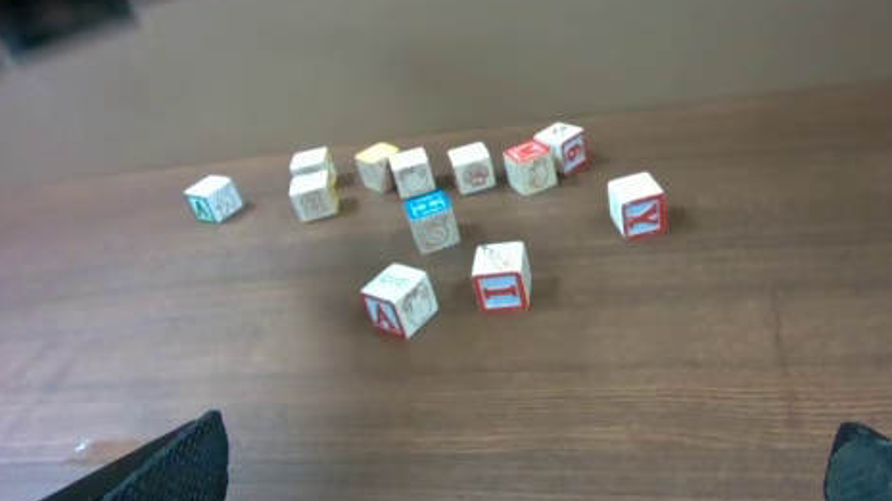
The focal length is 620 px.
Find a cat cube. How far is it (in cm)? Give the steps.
Position in the image: (637, 196)
Edge pixels: (630, 177), (645, 237)
Size in pixels = √((645 - 630)² + (237 - 177)²) = 62 px
True size ≈ 4.0 cm
Depth = focal length × true size / size in pixels = 620 × 4.0 / 62 = 40.0 cm
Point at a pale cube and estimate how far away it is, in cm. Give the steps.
Position in the image: (526, 158)
Edge pixels: (522, 145), (537, 190)
Size in pixels = √((537 - 522)² + (190 - 145)²) = 47 px
True size ≈ 3.8 cm
Depth = focal length × true size / size in pixels = 620 × 3.8 / 47 = 50.1 cm
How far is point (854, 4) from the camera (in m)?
0.519
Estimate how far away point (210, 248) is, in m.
0.506
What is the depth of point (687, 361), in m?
0.315
